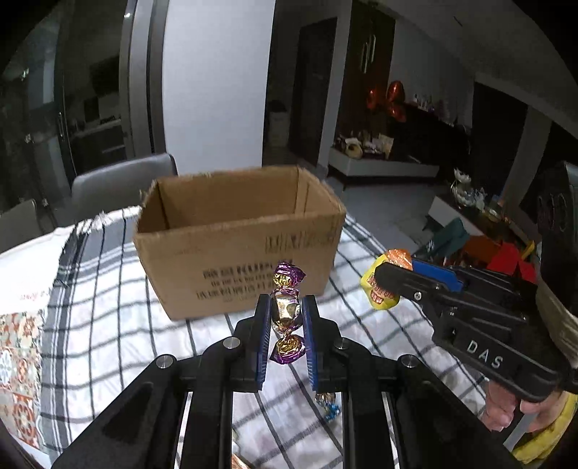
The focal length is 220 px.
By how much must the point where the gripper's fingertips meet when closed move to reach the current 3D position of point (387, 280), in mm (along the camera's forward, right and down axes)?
(4, 66, -12)

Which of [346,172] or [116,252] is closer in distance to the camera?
[116,252]

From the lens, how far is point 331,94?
208.3cm

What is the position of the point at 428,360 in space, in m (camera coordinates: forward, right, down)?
(0.250, 0.213, 0.173)

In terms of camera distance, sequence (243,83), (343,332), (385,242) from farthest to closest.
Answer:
(385,242) > (243,83) > (343,332)

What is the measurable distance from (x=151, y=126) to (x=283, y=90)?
2656 millimetres

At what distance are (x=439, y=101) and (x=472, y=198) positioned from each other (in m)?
2.145

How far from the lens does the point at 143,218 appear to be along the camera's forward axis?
21.3 centimetres

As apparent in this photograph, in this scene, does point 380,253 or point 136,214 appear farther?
point 136,214

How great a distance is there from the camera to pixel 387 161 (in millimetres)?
2259

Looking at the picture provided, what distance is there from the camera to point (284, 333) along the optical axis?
11.3cm

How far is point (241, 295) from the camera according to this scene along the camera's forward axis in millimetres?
272

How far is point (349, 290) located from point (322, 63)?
287.6cm

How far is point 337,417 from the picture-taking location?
0.643 feet

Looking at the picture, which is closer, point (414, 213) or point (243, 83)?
point (243, 83)

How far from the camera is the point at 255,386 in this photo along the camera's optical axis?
0.065m

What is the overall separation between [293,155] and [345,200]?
1388mm

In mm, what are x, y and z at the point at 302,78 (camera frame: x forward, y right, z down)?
(2519, 224, -2386)

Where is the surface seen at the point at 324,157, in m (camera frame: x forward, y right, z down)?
(2.573, 0.470, -1.085)

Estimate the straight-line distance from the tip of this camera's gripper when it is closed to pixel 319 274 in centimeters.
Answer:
16.8

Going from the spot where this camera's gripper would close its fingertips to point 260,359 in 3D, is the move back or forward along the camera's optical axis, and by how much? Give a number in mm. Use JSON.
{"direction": "back", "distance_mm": 57}

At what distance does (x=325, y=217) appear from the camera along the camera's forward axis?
0.230 m

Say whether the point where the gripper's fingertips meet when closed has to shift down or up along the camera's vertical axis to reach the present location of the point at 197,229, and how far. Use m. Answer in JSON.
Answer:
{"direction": "up", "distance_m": 0.049}

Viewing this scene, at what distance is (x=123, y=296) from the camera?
0.289 metres

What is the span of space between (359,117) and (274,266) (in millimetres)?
2540

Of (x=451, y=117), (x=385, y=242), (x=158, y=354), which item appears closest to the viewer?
(x=158, y=354)

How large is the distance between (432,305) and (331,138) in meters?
2.620
